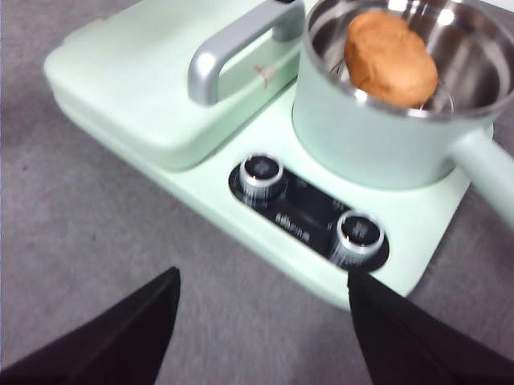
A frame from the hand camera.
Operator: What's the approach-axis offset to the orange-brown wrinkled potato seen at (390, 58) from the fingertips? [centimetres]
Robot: ~17.9cm
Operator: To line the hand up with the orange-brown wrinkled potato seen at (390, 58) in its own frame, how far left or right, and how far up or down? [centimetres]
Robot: right by 9.2cm; up by 6.7cm
